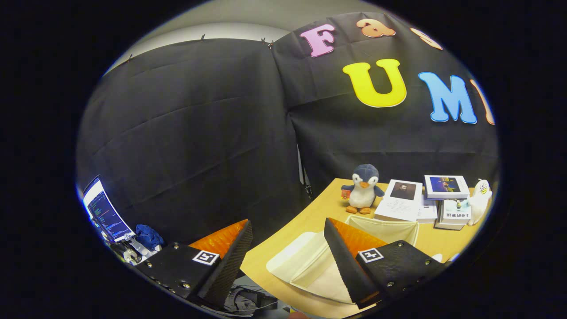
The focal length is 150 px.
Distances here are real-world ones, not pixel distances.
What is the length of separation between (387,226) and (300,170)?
96.5cm

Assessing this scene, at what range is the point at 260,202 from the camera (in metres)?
0.945

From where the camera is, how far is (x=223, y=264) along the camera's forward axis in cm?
6.3

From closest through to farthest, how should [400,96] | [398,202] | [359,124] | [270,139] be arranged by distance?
[398,202], [400,96], [359,124], [270,139]

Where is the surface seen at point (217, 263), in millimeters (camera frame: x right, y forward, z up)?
(-44, 61, -70)

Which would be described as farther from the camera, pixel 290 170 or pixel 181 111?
pixel 290 170

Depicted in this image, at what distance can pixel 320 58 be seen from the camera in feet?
2.207

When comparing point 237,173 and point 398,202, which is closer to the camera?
point 398,202

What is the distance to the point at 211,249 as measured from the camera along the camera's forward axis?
0.254 ft

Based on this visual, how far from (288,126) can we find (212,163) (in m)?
0.600

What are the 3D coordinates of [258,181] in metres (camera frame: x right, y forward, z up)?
(-0.192, 0.914, -0.119)

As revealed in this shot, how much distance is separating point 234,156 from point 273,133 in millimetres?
320

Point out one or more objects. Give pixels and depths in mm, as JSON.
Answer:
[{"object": "worktop", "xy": [319, 208], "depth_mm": 665}]

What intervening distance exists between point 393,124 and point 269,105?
30.10 inches

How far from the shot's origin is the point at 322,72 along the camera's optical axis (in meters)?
0.730

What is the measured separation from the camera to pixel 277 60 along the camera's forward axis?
82.7cm

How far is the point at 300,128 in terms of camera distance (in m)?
1.051

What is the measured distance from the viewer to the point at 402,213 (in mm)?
363
